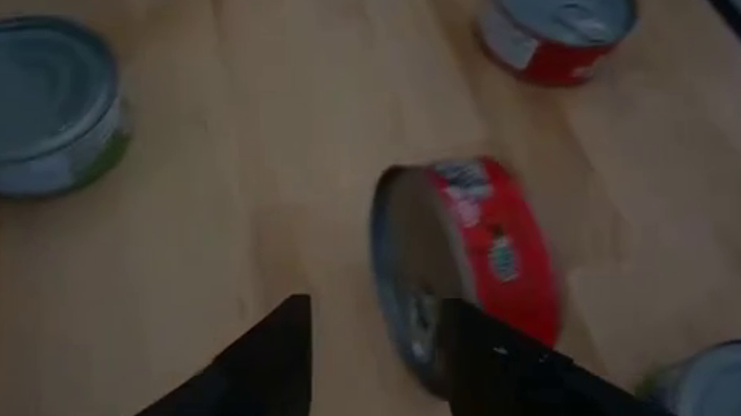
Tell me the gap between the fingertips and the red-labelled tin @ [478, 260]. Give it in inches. about 2.1 in
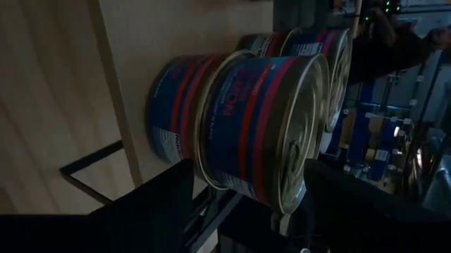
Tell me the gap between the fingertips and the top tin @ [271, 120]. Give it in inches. about 1.0 in
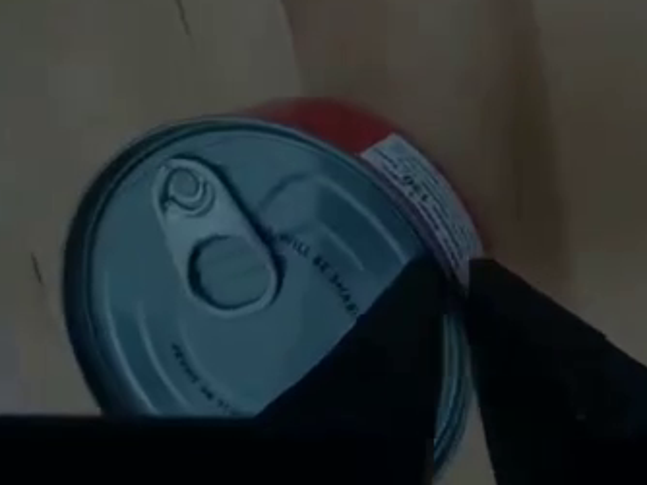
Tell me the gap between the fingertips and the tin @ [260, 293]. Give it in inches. about 1.5 in
